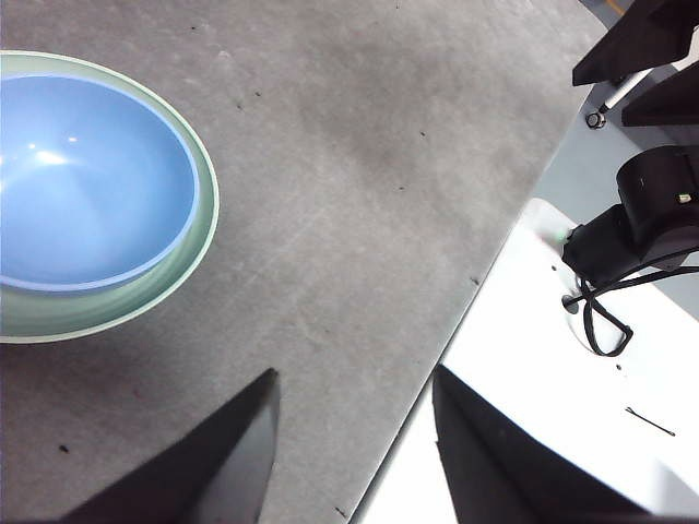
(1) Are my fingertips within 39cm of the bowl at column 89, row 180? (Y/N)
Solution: Y
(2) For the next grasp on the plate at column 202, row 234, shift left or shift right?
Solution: left
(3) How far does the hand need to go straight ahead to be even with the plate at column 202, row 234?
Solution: About 18.5cm.
